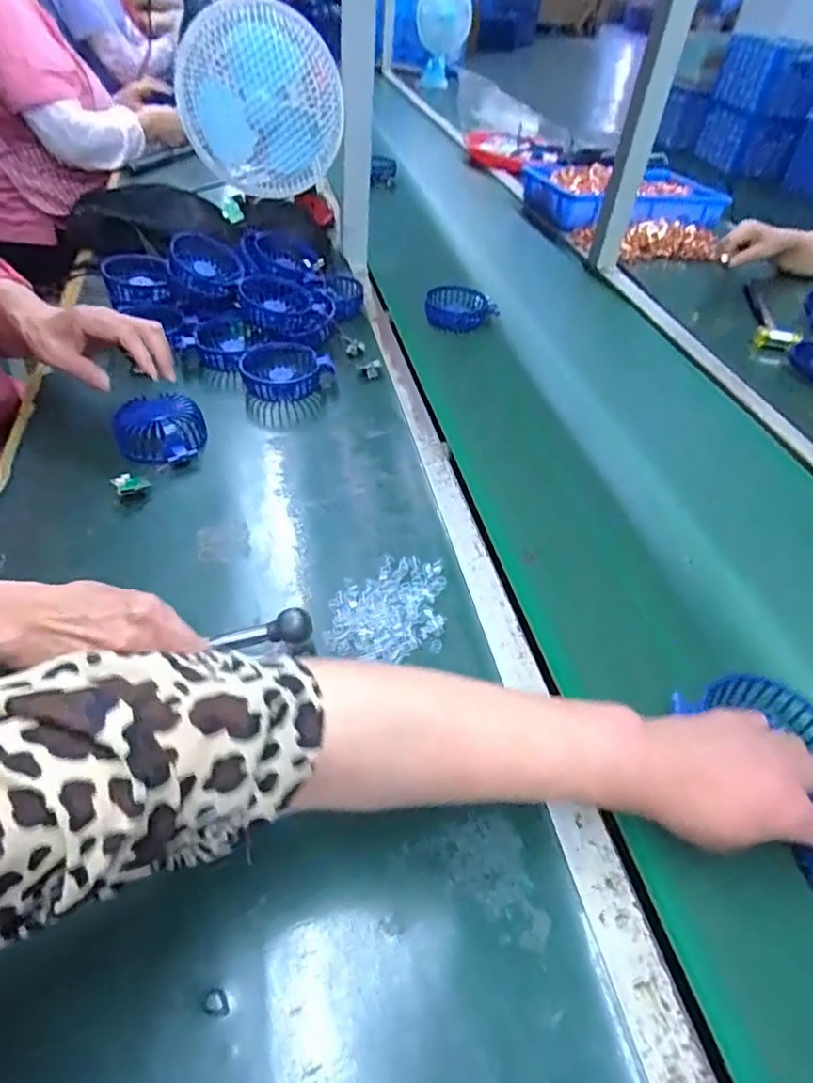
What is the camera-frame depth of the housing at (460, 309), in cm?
89.2
